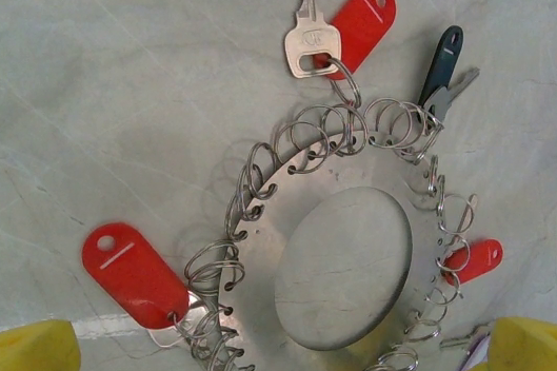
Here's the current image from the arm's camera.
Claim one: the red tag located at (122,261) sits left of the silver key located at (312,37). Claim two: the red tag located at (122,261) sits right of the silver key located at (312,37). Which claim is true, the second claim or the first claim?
the first claim
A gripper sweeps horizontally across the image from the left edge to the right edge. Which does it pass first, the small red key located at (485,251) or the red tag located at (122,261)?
the red tag
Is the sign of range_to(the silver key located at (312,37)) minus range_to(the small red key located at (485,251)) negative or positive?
negative
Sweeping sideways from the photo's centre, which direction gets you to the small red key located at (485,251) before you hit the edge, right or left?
right
